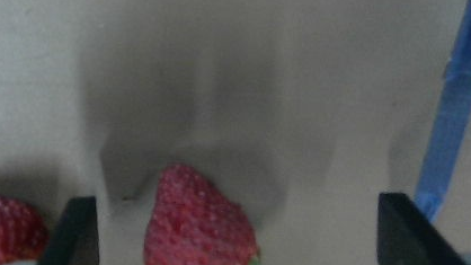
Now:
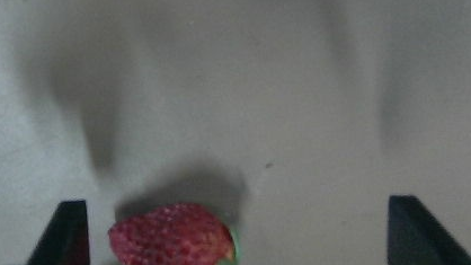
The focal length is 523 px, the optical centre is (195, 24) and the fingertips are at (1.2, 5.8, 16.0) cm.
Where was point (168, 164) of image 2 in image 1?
[24, 155]
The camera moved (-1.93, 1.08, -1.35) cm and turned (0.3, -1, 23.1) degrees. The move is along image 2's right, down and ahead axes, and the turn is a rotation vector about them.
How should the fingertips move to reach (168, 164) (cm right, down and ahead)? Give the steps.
In image 1: (24, 155)
Lens distortion: small
Corrected for the turn = (24, 155) rotated by (-0.3, 1, -23.1) degrees = (99, 212)
Shift in x = 99 - 168 = -69 px
Pixels from centre = 99 - 195 = -96 px
Depth = (focal length * move right - pixels from centre * move ahead) / shift = (523 * (-1.93) - (-96) * (-1.35)) / (-69) = (-1009.39 - 129.6) / (-69) = -1138.99 / (-69) = 16.5 cm
Right of the camera = (x - centre x) * depth / focal length = (168 - 195) * 16.5 / 523 = -0.9 cm
Down from the camera = (y - centre y) * depth / focal length = (164 - 24) * 16.5 / 523 = 4.4 cm
From the fingertips = (right, down, depth) - fingertips = (-0.9, 4.4, 16.5) - (1.2, 5.8, 16.0) = (-2.1, -1.4, 0.5) cm
Would the fingertips close on that exact spot? maybe
